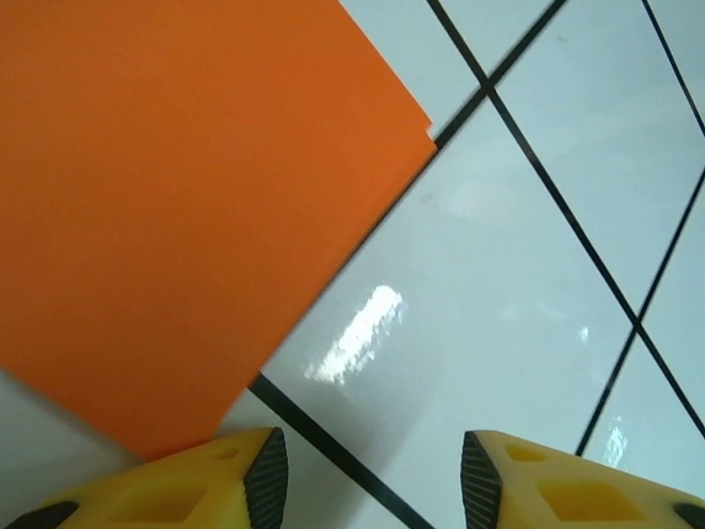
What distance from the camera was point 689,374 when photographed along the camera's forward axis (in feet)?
0.609

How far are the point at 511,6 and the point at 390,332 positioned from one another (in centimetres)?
10.4

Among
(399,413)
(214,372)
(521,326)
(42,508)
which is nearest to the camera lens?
(42,508)

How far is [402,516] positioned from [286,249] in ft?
0.222

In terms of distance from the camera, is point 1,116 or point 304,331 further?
point 304,331

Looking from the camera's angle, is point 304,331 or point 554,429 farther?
point 554,429

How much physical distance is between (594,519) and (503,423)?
63mm

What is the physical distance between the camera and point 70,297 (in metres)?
0.080

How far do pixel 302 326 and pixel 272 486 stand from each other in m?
0.031

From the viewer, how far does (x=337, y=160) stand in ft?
0.355

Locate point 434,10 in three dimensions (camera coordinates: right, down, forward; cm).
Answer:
(2.2, -6.6, 12.7)

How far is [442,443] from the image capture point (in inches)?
4.67

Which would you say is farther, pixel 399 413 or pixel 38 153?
pixel 399 413

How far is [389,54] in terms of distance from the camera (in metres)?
0.118

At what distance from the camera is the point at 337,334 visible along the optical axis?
0.106 meters

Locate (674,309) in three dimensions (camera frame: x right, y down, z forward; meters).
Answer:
(0.125, 0.017, 0.182)

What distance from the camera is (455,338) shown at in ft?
0.404

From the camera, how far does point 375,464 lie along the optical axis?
0.356 feet

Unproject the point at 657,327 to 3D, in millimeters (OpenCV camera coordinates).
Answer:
(113, 23, 175)

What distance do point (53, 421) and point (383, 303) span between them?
0.067 meters

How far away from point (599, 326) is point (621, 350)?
15 mm

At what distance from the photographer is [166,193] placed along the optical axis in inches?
3.51

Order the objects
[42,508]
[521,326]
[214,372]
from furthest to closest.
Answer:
[521,326], [214,372], [42,508]
